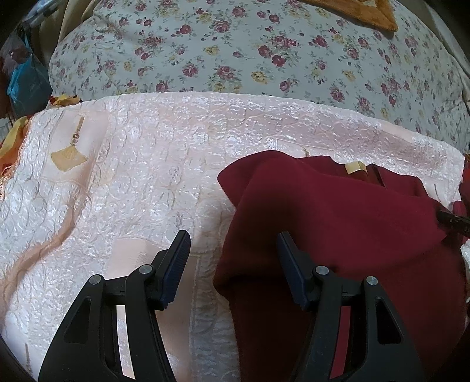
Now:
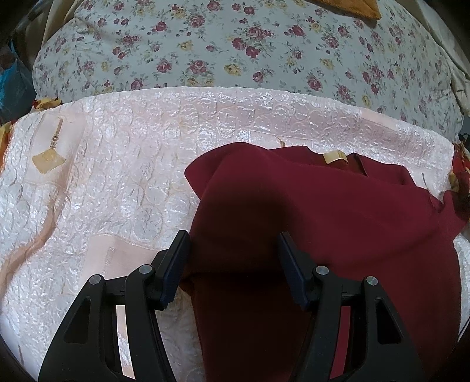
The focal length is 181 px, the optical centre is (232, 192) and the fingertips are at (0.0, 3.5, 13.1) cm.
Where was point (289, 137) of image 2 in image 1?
[313, 147]
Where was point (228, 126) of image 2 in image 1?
[256, 133]
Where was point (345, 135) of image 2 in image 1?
[364, 146]
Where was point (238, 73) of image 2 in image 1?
[264, 81]
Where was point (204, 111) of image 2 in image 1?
[233, 117]
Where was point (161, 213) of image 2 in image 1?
[192, 218]
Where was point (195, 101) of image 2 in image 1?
[224, 107]
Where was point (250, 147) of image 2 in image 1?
[283, 156]
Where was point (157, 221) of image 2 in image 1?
[189, 226]
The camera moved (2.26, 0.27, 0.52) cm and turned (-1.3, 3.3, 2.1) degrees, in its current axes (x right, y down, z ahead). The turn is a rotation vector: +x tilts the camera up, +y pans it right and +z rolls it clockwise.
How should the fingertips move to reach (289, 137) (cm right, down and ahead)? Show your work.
In image 1: (313, 147)
Lens distortion: too large to triangulate
Estimated depth ≈ 25.7 cm
Right of the camera ≈ 8.6 cm
Down from the camera ≈ -8.4 cm
From the fingertips = (right, down, depth) - fingertips = (8.6, -8.4, 25.7) - (0.0, 3.5, 13.1) = (8.6, -11.9, 12.6) cm
Between the fingers? no
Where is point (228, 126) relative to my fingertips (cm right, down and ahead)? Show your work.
In image 1: (256, 133)
Lens distortion: too large to triangulate
Estimated depth ≈ 24.6 cm
Right of the camera ≈ -0.6 cm
Down from the camera ≈ -9.5 cm
From the fingertips = (right, down, depth) - fingertips = (-0.6, -9.5, 24.6) - (0.0, 3.5, 13.1) = (-0.6, -13.0, 11.5) cm
Between the fingers? no
